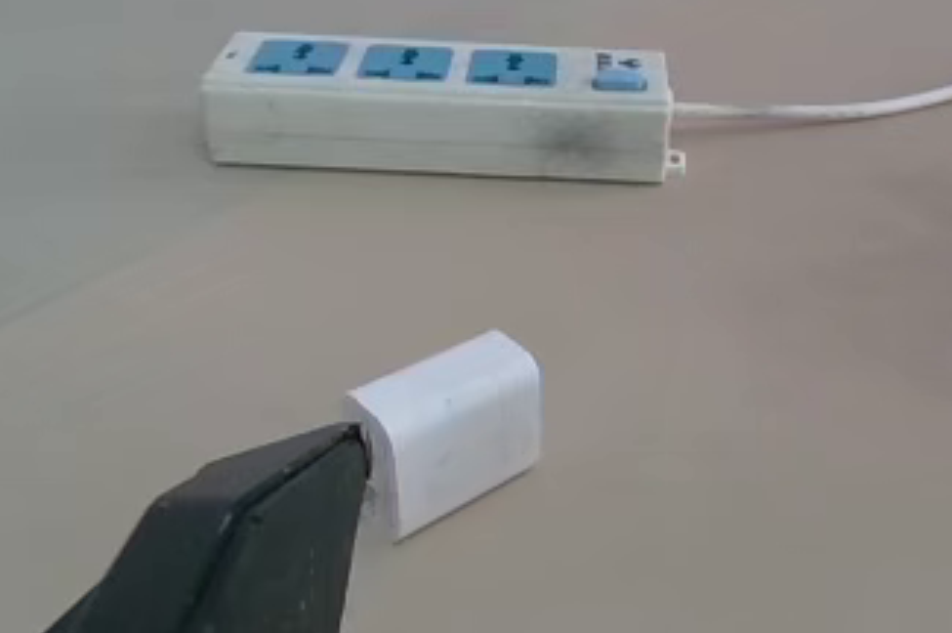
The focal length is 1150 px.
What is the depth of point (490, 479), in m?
0.294
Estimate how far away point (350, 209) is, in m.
0.407
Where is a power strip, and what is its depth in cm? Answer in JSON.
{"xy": [291, 98], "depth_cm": 41.4}
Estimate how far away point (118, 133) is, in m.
0.435
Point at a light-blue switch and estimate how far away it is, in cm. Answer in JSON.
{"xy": [388, 60], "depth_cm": 43.5}
